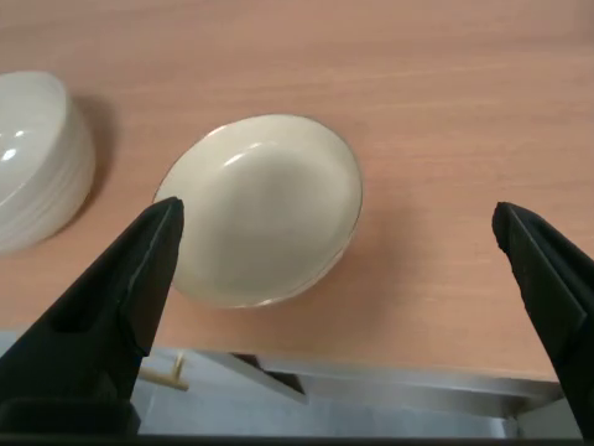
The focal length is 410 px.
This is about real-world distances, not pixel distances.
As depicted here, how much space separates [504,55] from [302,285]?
0.840ft

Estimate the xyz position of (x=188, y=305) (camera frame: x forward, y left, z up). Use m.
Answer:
(0.254, 0.067, -0.051)

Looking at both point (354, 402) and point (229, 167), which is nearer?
point (229, 167)

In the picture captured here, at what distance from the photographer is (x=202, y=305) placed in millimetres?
251

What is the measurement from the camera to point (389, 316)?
0.224 m

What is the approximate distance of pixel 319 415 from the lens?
0.913 metres

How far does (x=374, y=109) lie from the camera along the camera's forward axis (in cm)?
31.5

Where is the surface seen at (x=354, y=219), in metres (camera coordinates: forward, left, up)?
(0.252, -0.036, 0.002)

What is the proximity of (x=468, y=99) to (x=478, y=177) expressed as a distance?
7.6cm

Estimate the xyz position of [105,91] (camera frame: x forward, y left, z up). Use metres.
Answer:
(0.407, 0.190, 0.131)

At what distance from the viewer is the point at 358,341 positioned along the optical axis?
0.725ft

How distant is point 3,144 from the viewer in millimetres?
328

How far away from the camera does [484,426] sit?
81.4 centimetres

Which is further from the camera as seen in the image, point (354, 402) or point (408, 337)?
point (354, 402)

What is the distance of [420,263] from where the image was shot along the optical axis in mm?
238

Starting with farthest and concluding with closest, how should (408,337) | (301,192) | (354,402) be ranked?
1. (354,402)
2. (301,192)
3. (408,337)

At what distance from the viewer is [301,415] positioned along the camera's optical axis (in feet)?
3.032

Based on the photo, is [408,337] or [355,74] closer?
[408,337]

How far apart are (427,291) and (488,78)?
0.620 feet

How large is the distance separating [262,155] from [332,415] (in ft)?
2.562

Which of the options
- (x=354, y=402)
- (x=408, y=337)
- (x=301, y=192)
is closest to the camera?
(x=408, y=337)

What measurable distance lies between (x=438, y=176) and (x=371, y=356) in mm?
128

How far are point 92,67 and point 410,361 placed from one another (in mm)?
432
